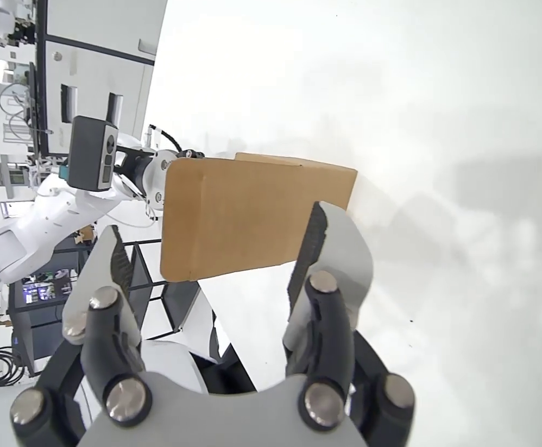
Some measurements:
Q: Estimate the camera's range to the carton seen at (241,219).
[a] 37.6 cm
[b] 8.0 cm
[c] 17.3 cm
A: [c] 17.3 cm
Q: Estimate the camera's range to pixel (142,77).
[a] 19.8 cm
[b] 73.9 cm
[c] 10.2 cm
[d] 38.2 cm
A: [b] 73.9 cm
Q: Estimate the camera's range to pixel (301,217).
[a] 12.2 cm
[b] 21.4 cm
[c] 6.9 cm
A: [b] 21.4 cm
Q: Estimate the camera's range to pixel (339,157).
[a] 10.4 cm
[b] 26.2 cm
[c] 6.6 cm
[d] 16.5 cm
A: [b] 26.2 cm
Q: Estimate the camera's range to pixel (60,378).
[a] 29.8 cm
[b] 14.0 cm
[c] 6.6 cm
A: [c] 6.6 cm
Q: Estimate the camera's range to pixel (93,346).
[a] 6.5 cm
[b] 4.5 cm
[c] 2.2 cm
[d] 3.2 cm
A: [a] 6.5 cm
